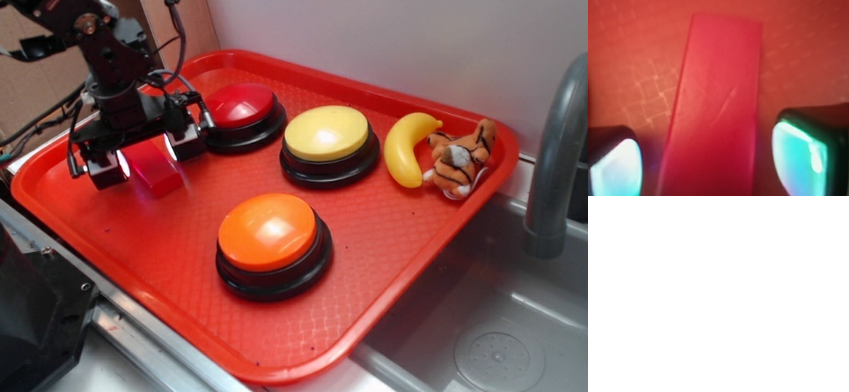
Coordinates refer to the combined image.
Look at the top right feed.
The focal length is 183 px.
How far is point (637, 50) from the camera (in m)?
0.093
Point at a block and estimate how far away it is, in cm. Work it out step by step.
Location: (719, 113)
Edges: (674, 106), (756, 113)
Size in pixels = √((756 − 674)² + (113 − 106)²) = 82 px
Physical size ≈ 3.3 cm
Distance from the camera = focal length × physical size ÷ size in pixels = 183 × 3.3 ÷ 82 = 7.4 cm
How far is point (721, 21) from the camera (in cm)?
8.6
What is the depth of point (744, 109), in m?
0.074
